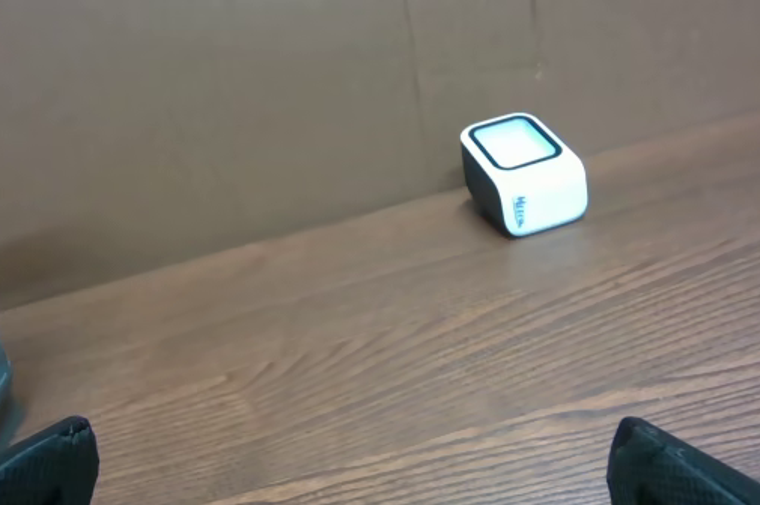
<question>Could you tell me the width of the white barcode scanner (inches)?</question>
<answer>Roughly 4.4 inches.</answer>
